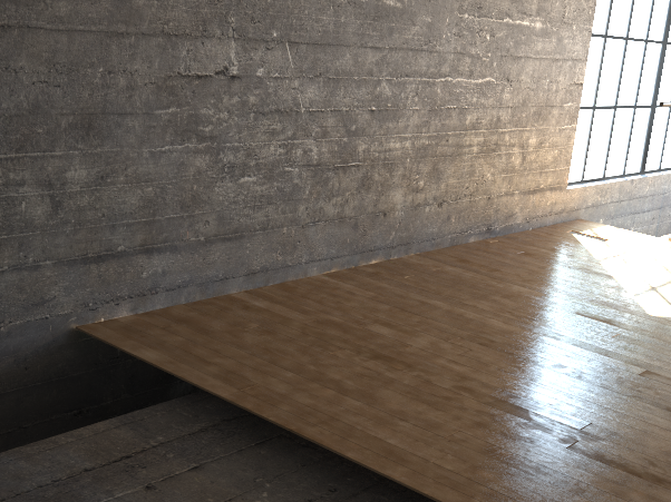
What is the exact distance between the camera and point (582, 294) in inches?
175

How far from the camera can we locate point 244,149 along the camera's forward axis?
3775mm

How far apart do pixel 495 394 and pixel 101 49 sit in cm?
168

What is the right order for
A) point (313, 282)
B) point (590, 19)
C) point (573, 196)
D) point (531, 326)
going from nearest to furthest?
point (531, 326) < point (313, 282) < point (590, 19) < point (573, 196)

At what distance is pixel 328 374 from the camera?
10.4 feet

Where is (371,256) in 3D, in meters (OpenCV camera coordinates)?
(0.17, 0.03, 4.57)

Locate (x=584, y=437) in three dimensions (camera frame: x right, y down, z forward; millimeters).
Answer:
(737, 553, 2900)

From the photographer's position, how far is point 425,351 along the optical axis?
138 inches

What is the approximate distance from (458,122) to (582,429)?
223cm

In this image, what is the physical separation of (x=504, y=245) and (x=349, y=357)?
83.0 inches

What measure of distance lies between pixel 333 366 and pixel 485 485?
84 centimetres

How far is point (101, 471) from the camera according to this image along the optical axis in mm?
2589

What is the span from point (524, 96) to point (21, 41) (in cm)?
306

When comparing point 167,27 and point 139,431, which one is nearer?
point 139,431

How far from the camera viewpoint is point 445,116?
476cm

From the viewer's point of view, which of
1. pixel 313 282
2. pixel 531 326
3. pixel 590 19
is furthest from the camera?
pixel 590 19

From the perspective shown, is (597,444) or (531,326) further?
(531,326)

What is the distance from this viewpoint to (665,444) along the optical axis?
9.56 ft

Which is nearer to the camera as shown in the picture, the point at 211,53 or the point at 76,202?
the point at 76,202

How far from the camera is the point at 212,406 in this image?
9.99 feet

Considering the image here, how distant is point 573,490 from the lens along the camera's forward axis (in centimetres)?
257

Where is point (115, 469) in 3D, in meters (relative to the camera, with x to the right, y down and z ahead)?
(-0.57, 0.57, 2.61)

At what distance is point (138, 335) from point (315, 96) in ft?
4.17
